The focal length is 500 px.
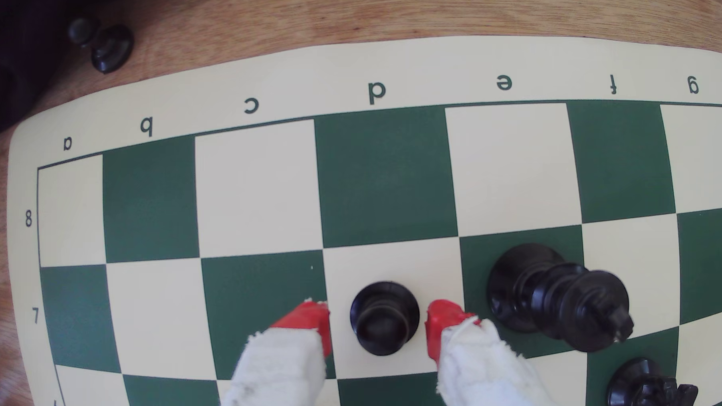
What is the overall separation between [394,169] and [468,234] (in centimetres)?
2.7

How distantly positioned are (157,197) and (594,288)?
4.87 inches

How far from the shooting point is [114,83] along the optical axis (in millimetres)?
147

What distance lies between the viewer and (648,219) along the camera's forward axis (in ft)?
0.43

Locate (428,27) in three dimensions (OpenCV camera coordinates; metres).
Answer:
(0.020, -0.053, 0.140)

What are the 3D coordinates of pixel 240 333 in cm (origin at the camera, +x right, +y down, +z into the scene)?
(-3.5, 3.8, 13.6)

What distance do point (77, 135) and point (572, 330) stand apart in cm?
16.3

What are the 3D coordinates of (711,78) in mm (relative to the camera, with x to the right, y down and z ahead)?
(128, -48, 131)

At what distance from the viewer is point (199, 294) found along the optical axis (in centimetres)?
13.8

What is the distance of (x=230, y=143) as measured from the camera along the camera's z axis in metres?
0.14

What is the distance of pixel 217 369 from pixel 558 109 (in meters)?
0.13

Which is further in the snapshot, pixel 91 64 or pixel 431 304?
pixel 91 64

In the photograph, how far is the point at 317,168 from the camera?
13.8 cm

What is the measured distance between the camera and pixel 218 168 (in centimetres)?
14.1

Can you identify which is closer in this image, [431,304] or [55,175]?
[431,304]

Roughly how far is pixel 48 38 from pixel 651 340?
222 mm

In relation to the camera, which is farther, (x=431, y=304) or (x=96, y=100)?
(x=96, y=100)

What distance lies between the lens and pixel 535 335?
5.13 inches

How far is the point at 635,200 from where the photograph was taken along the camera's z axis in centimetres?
13.1

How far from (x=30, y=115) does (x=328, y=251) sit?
0.14m

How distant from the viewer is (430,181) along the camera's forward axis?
136 millimetres
